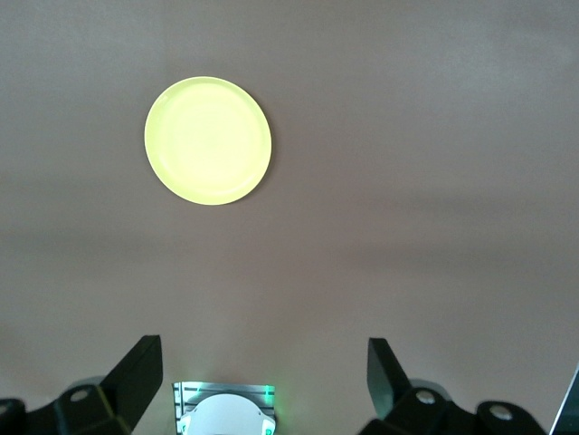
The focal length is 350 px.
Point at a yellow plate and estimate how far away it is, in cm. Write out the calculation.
Pixel: (208, 136)
Edges: (208, 77), (208, 204)
Apparent span = 204 − 77 = 127 px
True span ≈ 18.6 cm
Depth = focal length × true span / apparent span = 350 × 18.6 / 127 = 51.3 cm
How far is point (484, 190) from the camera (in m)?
0.55
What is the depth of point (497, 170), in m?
0.54
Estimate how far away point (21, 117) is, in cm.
51.7
